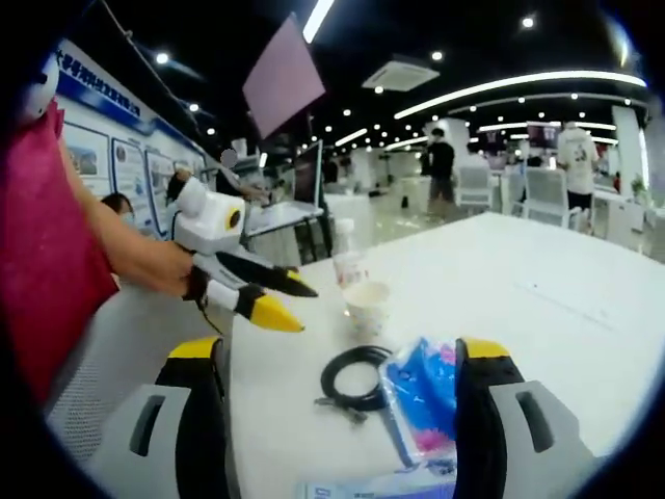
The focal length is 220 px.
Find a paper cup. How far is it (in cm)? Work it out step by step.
Location: (366, 296)
Edge pixels: (347, 308), (387, 308)
Apparent span = 387 - 347 = 40 px
True span: about 5.6 cm
Distance = focal length * true span / apparent span = 220 * 5.6 / 40 = 30.8 cm
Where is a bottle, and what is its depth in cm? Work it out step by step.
Location: (349, 255)
Edge pixels: (333, 255), (363, 249)
Apparent span = sqrt((363 - 333)^2 + (255 - 249)^2) = 31 px
True span: about 5.0 cm
Distance = focal length * true span / apparent span = 220 * 5.0 / 31 = 35.5 cm
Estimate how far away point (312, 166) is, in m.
0.76
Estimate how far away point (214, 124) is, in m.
3.49
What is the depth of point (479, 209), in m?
2.41
